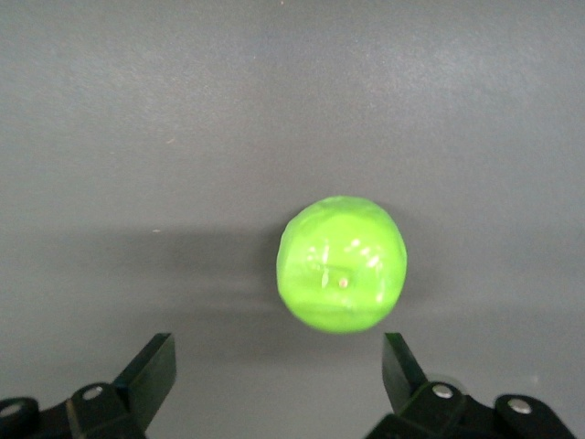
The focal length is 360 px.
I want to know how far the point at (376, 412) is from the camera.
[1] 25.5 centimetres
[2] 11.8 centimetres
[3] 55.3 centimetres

[1]

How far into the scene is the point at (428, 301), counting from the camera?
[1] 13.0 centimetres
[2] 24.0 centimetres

[2]

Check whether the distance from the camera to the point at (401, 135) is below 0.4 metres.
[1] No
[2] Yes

[2]

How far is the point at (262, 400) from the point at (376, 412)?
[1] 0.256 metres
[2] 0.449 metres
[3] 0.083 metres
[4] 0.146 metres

[3]

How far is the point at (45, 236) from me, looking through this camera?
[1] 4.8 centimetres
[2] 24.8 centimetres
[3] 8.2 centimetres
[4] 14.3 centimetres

[2]

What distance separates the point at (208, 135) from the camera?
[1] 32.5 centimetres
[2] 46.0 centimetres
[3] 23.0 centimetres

[3]

